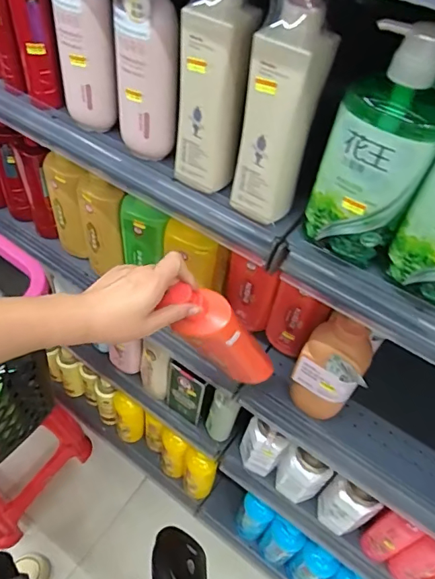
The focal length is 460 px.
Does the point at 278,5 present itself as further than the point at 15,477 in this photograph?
No

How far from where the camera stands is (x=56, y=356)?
1257 millimetres

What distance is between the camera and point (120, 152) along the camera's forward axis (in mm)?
577

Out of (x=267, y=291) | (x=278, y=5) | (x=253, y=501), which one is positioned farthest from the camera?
(x=253, y=501)

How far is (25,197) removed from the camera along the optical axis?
89.1cm

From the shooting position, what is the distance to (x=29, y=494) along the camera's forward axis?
46.77 inches

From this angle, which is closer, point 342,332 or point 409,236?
point 409,236

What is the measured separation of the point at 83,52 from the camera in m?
0.522

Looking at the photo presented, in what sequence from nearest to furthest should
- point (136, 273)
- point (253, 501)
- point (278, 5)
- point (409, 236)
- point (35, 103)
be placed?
point (278, 5) → point (409, 236) → point (136, 273) → point (35, 103) → point (253, 501)

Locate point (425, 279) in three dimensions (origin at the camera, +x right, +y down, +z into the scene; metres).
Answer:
(0.196, -0.010, 0.439)

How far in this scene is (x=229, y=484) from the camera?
3.844 ft

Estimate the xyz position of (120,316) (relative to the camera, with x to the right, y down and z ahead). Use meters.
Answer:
(-0.099, 0.027, 0.460)

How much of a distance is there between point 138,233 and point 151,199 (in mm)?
142

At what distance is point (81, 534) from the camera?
50.34 inches

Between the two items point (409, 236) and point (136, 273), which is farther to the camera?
point (136, 273)

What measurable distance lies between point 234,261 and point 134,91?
295 millimetres

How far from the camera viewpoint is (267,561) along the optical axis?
1112mm

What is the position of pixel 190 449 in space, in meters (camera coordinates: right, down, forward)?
(-0.067, 0.394, 1.119)

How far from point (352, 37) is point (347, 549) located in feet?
2.965

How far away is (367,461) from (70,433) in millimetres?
948

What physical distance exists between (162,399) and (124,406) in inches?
6.94

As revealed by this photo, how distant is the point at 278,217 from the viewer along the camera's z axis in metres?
0.512

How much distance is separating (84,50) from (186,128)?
158mm
